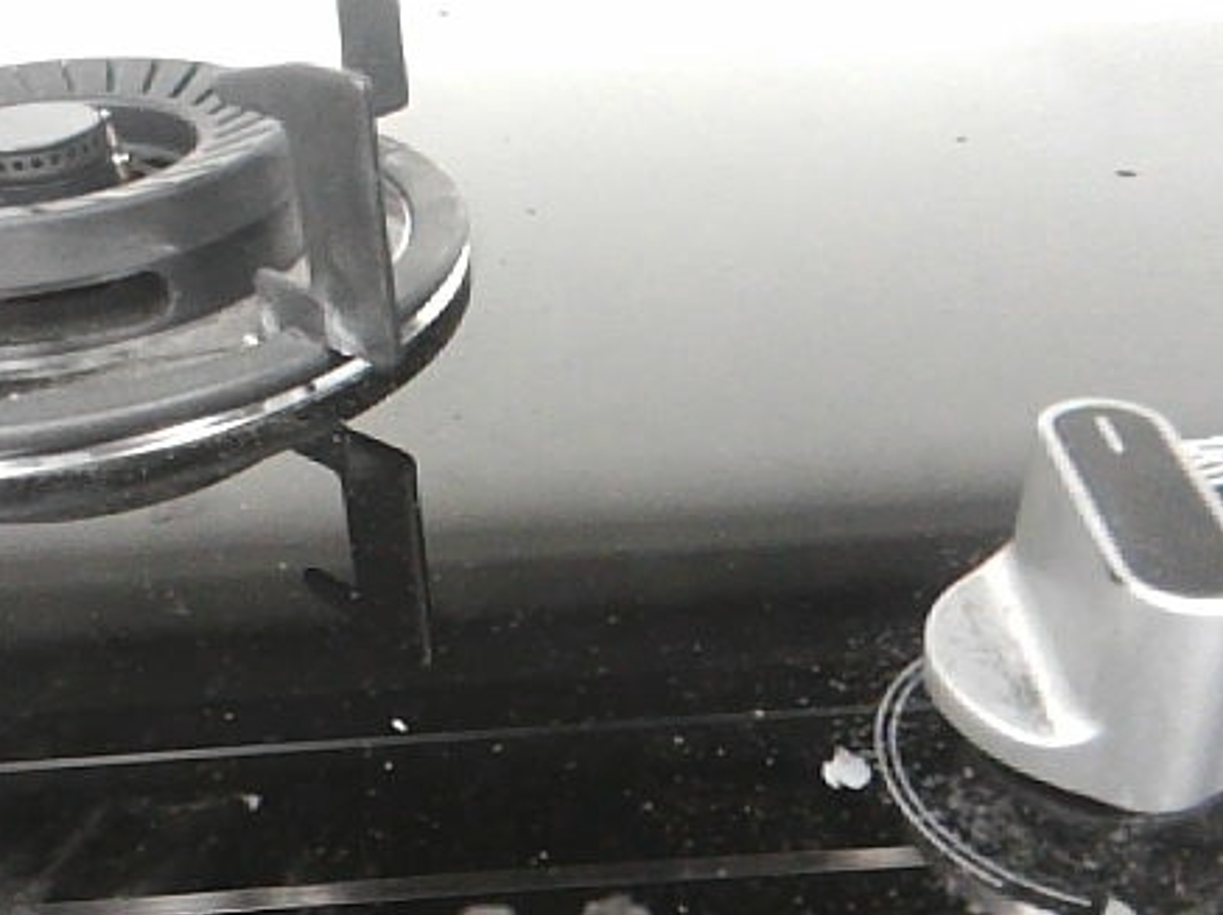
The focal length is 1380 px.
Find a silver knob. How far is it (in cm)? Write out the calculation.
Location: (1104, 656)
Opposite edges: (1048, 781), (1212, 491)
Span in the image = √((1212 − 1048)² + (781 − 491)²) = 333 px
Actual span ≈ 3.6 cm
Distance from the camera = focal length × actual span / span in the image = 1380 × 3.6 / 333 = 14.9 cm
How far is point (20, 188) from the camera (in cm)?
28.6
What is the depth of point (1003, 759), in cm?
16.3
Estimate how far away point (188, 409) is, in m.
0.248
